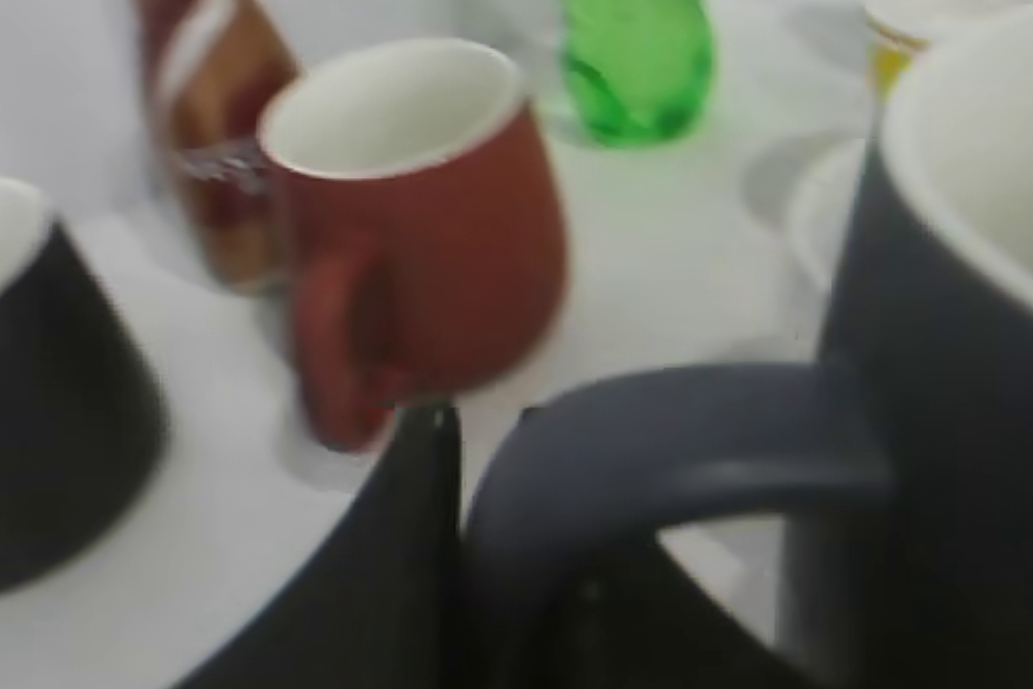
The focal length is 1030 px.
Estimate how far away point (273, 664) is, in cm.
6.9
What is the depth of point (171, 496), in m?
0.30
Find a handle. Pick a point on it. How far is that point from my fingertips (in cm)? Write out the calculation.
Where the fingertips would meet: at (485, 509), depth ~ 12.0 cm
Handle: at (633, 458), depth ~ 7.8 cm
Ahead = object depth - fingertip depth = 7.8 - 12.0 = -4.2 cm
Right of the fingertips ~ 1.0 cm
Down from the fingertips ~ -1.6 cm
Straight-line distance = sqrt(ahead**2 + right**2 + down**2) = sqrt((-4.2)**2 + 1.0**2 + (-1.6)**2) = 4.6 cm
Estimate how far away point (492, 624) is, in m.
0.09
